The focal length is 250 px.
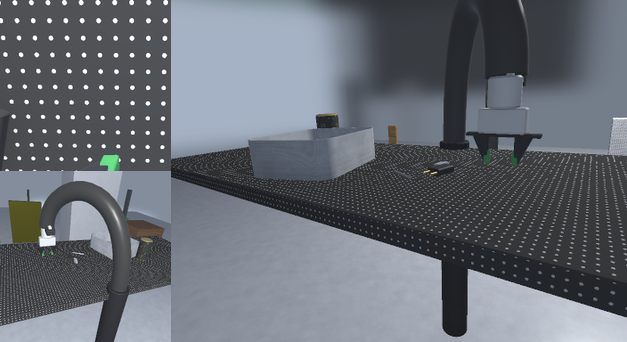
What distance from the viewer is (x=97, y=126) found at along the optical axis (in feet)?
0.559

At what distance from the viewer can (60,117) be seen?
17.7 cm

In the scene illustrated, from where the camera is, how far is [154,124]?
0.160m

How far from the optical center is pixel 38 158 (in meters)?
0.185

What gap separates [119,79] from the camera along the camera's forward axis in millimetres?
163

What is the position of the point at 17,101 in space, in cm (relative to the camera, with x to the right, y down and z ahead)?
(-4.4, 1.2, 18.4)

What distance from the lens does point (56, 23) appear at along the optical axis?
0.559 ft

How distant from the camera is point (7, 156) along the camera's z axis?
0.627 feet

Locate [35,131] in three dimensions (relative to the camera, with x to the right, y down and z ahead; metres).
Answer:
(-0.034, 0.033, 0.183)

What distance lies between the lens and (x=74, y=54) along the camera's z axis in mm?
169

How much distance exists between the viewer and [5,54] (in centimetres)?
18.2
